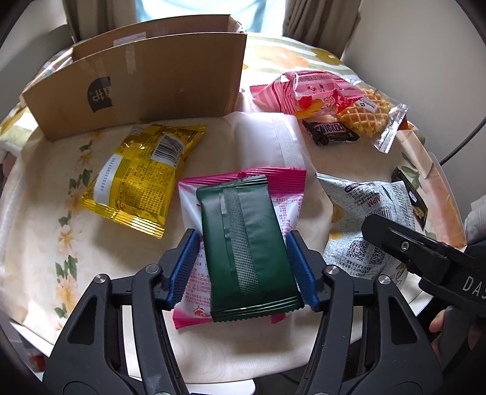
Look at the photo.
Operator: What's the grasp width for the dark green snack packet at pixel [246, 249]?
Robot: It's about 48 mm across.
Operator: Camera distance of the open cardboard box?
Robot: Close to 152 mm.
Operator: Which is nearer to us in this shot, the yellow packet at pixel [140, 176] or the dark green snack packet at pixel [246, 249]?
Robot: The dark green snack packet is nearer the lens.
